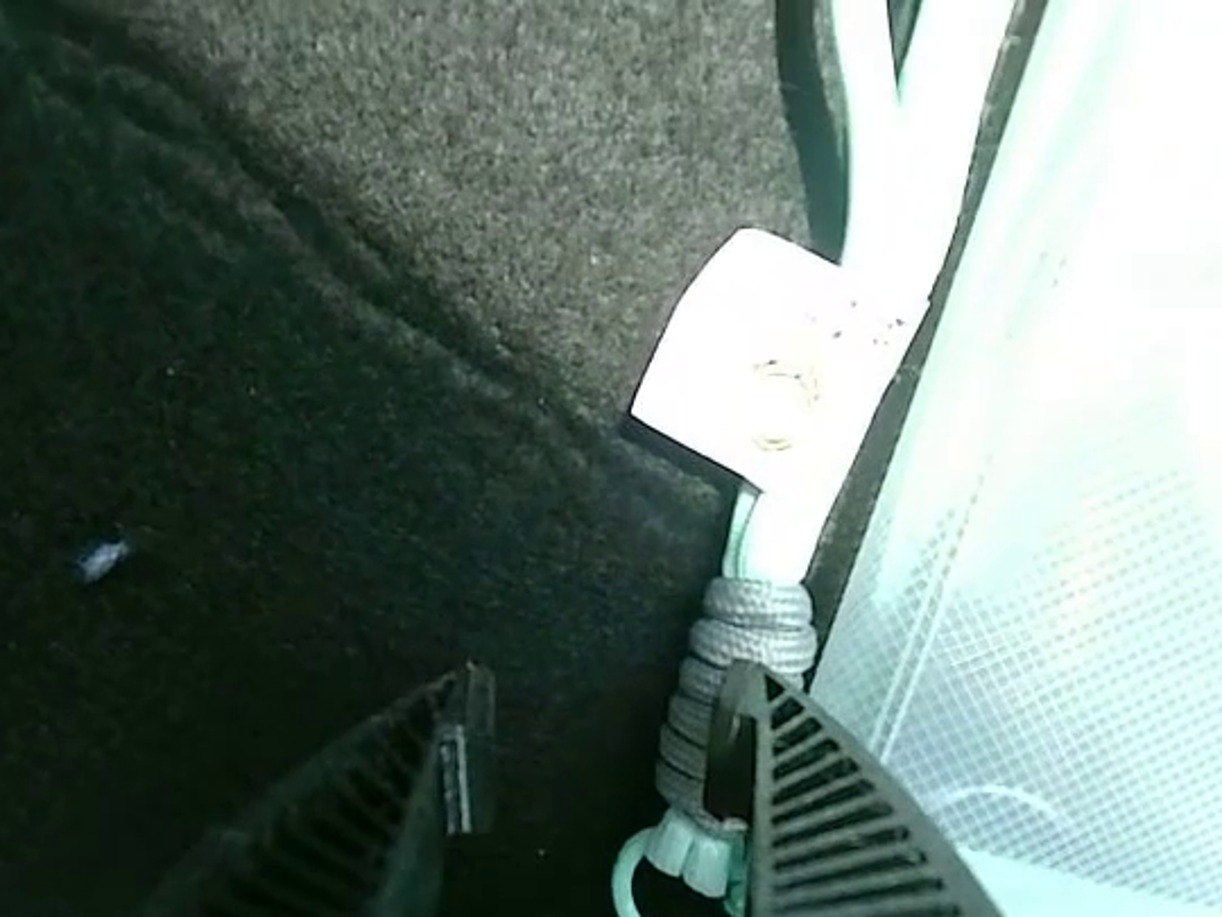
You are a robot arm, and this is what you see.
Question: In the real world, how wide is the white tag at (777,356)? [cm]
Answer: 3.1 cm

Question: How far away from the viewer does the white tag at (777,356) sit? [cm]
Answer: 14.1 cm

